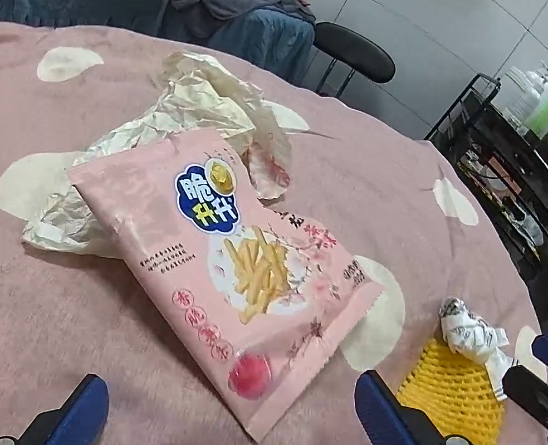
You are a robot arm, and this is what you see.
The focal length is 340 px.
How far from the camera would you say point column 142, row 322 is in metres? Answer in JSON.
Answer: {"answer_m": 0.13}
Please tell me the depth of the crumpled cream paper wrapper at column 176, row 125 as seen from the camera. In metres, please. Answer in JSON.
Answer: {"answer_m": 0.19}
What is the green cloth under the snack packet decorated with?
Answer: The cloth is pink rather than green, and it has pale cream spots.
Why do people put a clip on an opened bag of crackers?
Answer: A clip keeps air and moisture out so the crackers stay crisp for longer.
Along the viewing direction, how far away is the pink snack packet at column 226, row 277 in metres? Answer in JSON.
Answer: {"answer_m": 0.14}
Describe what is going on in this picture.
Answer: A pink snack packet with a picture of fries lies on a pink cloth with pale spots, next to some crumpled pale paper. A piece of yellow textured material and a small crumpled white item are off to the right. Behind the cloth there are a black-seated stool, a dark rack holding various items and part of a person or some clothing.
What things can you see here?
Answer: I can see a snack packet, crumpled paper, a spotted cloth, a yellow textured piece of material, a small crumpled white item, a stool and a dark rack with things on it.
